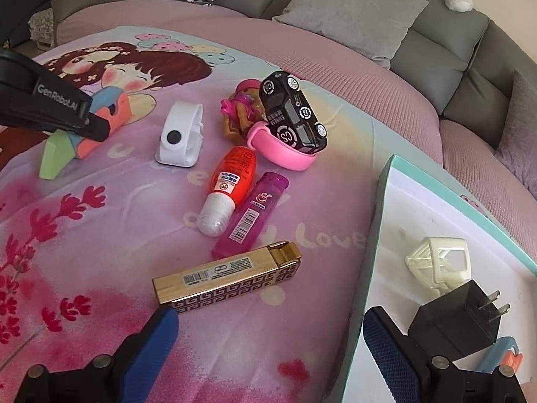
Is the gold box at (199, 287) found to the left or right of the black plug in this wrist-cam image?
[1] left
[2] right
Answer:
1
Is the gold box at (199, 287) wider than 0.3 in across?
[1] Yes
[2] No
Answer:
1
